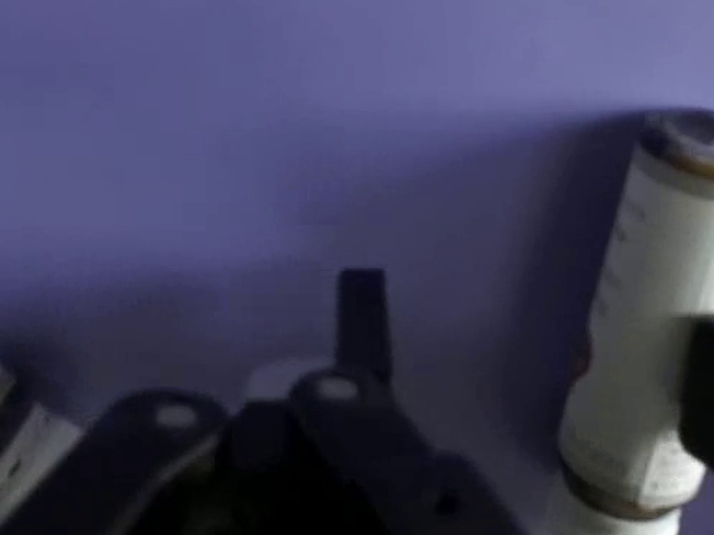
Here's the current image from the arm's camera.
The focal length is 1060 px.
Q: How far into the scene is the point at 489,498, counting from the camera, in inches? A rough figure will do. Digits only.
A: 4
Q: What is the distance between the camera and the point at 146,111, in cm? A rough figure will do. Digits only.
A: 17
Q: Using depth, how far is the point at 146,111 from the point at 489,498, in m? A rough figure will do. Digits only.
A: 0.09
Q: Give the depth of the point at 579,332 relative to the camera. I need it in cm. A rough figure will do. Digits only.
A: 18
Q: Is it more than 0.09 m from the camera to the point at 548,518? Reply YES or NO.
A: YES
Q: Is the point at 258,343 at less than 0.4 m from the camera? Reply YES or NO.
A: YES
